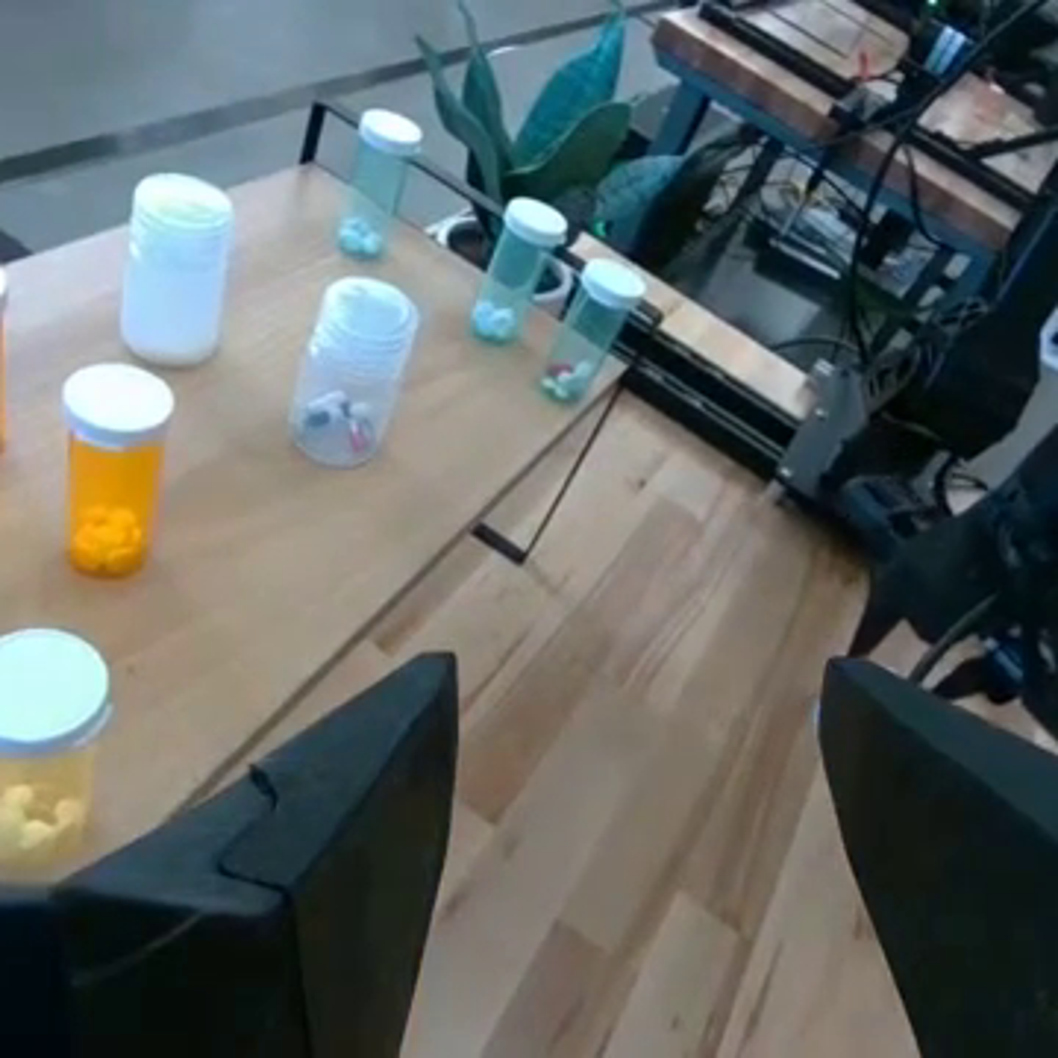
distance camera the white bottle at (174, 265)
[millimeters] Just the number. 326
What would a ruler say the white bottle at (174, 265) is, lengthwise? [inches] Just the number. 2.6
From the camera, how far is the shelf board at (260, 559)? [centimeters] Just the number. 30.3
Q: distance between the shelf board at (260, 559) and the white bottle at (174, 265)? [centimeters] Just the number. 11.0
